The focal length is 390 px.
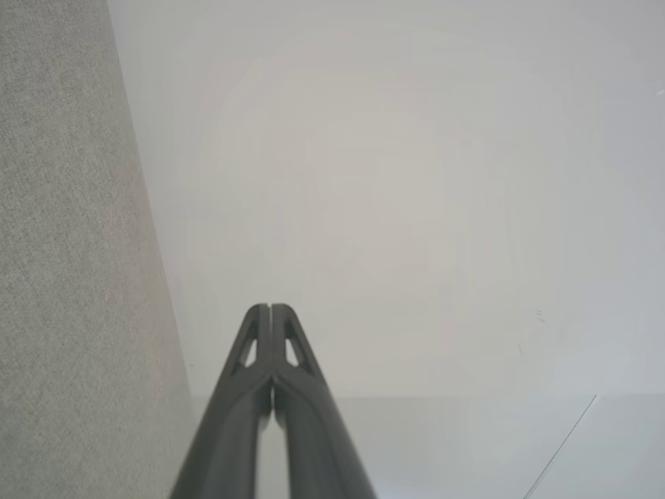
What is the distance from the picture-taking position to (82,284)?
195 millimetres

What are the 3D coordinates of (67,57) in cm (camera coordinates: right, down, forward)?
(-14.5, -10.7, 19.0)

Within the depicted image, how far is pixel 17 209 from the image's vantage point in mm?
151

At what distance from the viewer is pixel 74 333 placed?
0.614 feet

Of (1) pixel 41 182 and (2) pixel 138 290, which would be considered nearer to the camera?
(1) pixel 41 182

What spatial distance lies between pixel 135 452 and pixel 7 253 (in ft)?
0.592

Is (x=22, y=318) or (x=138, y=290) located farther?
(x=138, y=290)

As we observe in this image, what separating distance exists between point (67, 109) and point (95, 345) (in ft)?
0.443

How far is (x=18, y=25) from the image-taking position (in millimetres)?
153

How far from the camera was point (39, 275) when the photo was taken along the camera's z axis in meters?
0.162

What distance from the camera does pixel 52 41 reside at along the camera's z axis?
6.93 inches

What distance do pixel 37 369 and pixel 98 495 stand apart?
101 millimetres

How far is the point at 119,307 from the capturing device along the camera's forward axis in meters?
0.237

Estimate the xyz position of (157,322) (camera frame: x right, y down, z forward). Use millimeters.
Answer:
(-145, 60, 301)

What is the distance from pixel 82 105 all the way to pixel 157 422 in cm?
24.5

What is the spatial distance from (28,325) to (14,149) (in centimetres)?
8.0

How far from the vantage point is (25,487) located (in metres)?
0.150

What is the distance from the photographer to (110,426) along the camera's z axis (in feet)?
0.721

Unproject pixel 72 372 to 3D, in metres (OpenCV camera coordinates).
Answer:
(-0.137, 0.065, 0.184)
